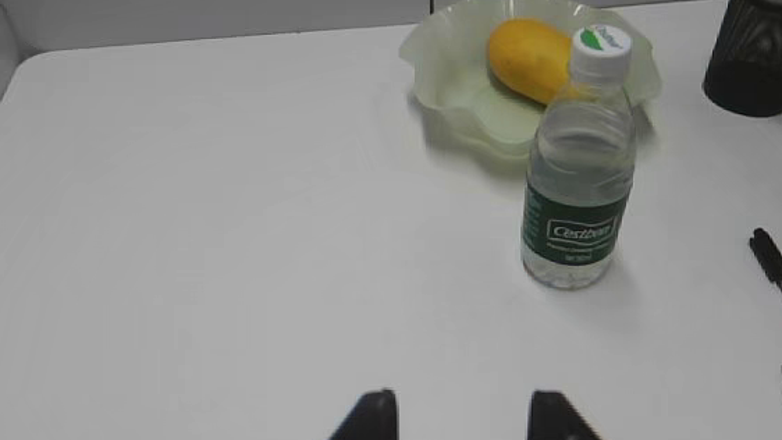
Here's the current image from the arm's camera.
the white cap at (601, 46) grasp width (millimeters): 29
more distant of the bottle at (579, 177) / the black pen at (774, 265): black pen
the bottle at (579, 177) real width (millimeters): 58
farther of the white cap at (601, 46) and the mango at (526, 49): mango
